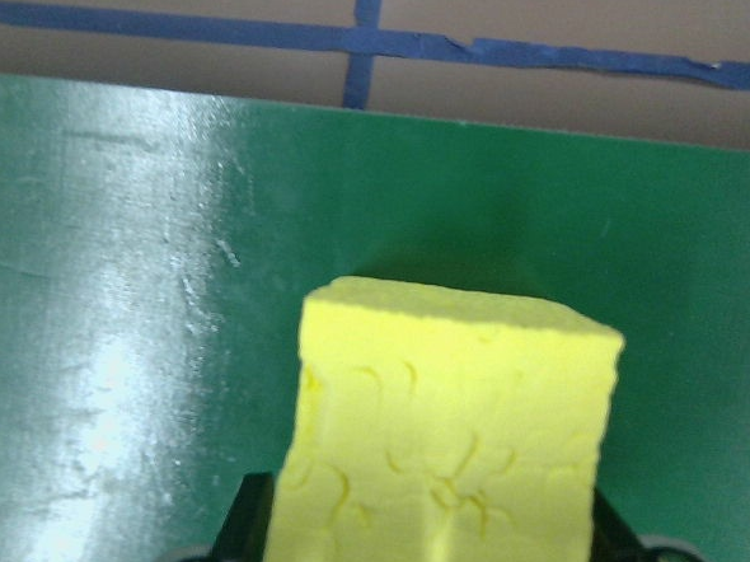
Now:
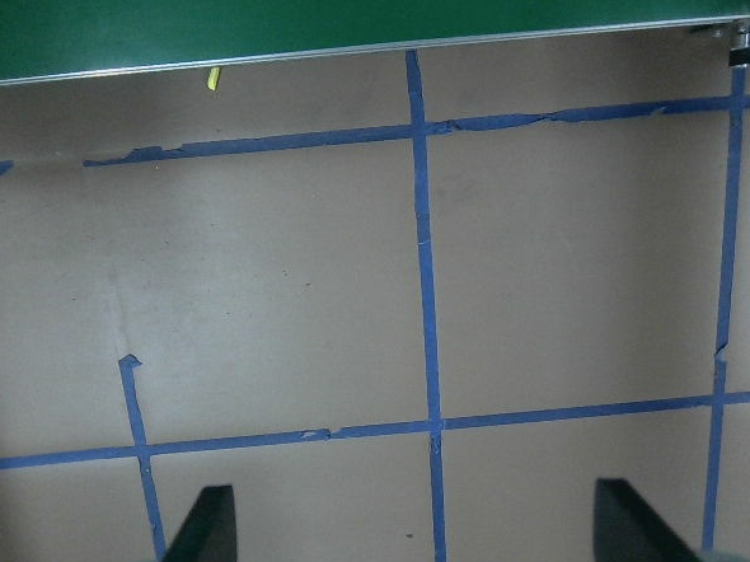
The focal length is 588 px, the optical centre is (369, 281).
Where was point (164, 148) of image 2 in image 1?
out of view
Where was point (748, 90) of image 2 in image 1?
out of view
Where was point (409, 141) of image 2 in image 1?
out of view
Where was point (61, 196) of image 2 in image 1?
out of view
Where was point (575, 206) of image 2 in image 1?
out of view
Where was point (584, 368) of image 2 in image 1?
out of view
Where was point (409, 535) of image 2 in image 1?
out of view
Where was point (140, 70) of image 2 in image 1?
out of view
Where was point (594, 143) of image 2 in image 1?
out of view
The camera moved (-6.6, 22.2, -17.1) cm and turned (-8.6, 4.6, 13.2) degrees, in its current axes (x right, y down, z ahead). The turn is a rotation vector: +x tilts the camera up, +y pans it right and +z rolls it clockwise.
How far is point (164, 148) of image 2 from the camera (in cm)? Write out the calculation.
In image 1: out of view, so can't triangulate
Depth by eye ≈ 43.9 cm
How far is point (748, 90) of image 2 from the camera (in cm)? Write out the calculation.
In image 1: out of view, so can't triangulate
Depth by eye ≈ 43.8 cm
